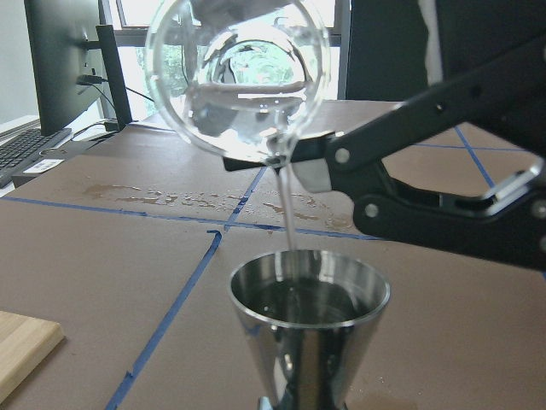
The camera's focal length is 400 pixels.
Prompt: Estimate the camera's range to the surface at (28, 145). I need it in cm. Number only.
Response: 114.3

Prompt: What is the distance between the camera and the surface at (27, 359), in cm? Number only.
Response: 34.0

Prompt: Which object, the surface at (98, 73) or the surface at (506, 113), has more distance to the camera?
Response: surface at (98, 73)

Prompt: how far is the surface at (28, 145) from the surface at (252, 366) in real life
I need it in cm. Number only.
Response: 109.8

